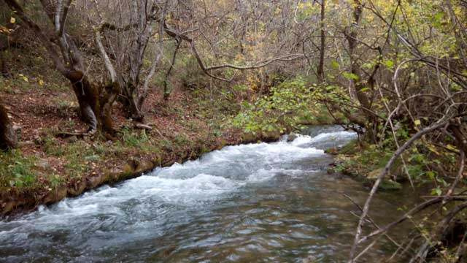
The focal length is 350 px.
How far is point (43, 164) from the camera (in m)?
7.91
